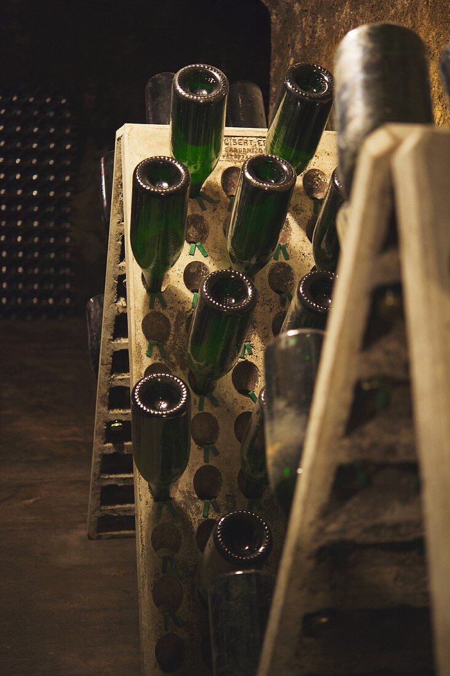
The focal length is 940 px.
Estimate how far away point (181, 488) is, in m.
1.382
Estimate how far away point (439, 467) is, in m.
0.749
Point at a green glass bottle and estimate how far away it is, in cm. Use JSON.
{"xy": [377, 87], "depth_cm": 89.9}
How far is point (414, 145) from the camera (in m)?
0.761
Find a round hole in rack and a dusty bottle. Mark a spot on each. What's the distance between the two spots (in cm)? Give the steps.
Round hole in rack: pixel (167, 593), depth ≈ 132.5 cm
Dusty bottle: pixel (288, 405), depth ≈ 97.8 cm
Difference in the image plane ≈ 32.6 cm
Depth difference = 132.5 - 97.8 = 34.7 cm
Straight-line distance = √(difference in the image plane² + depth difference²) = √(32.6² + 34.7²) = 47.6 cm
